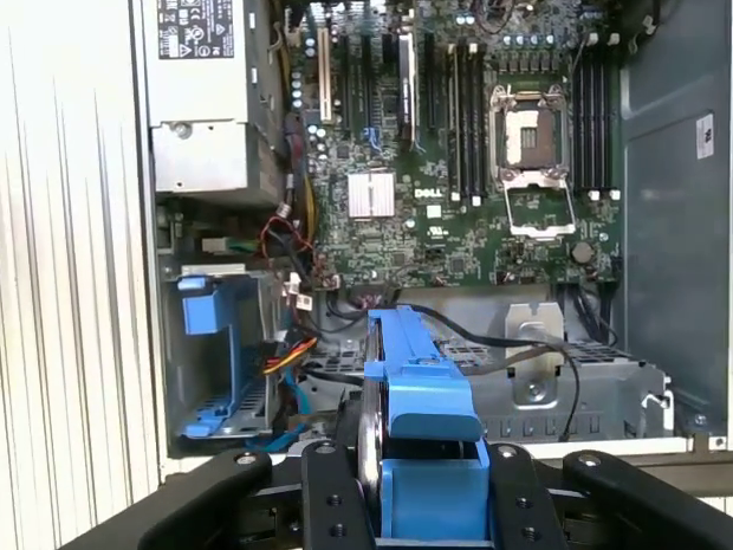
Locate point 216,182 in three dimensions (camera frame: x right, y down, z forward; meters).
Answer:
(-0.100, -0.062, 0.310)

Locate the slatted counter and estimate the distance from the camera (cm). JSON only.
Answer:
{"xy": [57, 285], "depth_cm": 47.9}

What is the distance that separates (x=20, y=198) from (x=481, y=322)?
19.36 inches

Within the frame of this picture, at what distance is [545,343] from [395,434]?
12.25 inches

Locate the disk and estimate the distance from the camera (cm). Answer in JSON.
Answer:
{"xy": [417, 427], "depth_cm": 9.4}

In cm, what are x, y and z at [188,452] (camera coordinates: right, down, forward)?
(-12.4, 12.4, 32.0)

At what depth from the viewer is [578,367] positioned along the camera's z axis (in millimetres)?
388

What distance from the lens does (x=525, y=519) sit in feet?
0.257

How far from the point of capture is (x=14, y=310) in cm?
48.1

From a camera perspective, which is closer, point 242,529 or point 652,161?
point 242,529

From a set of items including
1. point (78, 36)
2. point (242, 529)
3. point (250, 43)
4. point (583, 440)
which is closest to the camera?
point (242, 529)

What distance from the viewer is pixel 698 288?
34.8 cm

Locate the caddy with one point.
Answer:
[224, 367]

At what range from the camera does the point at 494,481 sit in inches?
3.53

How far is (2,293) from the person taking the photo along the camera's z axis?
0.479 m

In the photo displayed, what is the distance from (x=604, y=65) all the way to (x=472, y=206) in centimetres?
18.9

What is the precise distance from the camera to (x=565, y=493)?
0.316 feet

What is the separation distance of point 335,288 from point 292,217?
8.0cm

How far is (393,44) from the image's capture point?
443 millimetres

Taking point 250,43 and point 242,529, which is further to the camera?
point 250,43
